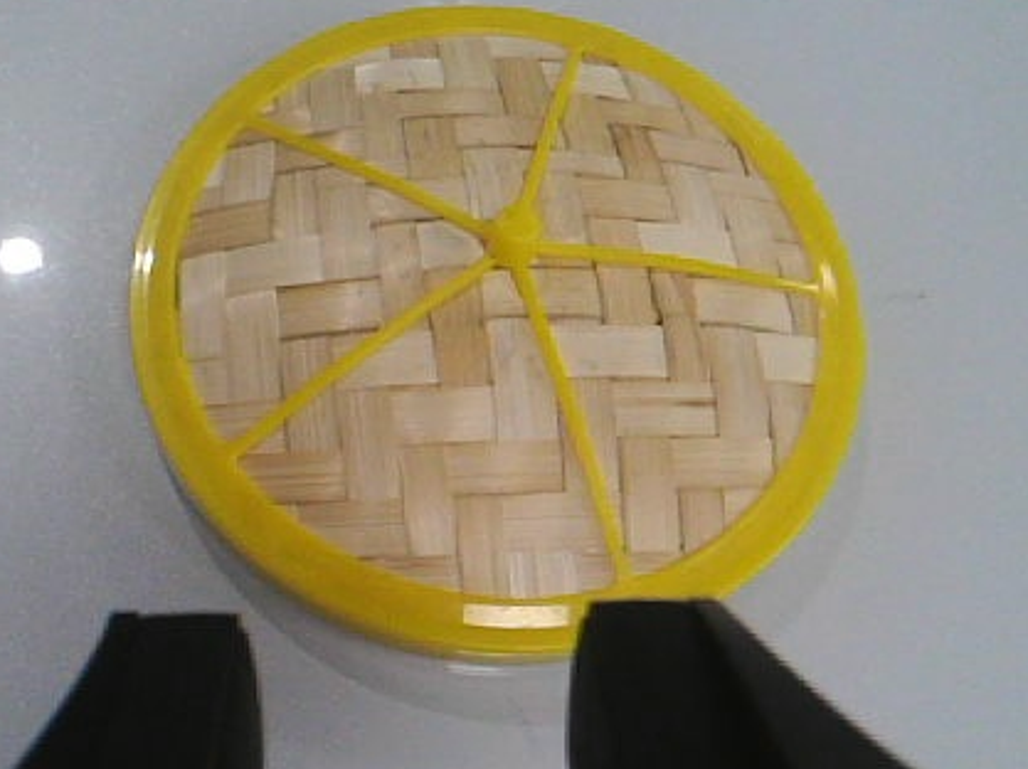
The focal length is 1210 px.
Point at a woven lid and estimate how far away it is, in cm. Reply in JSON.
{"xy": [499, 346], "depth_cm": 34.1}
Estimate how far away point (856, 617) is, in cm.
35.4
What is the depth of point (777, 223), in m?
0.38
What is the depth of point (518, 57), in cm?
40.4
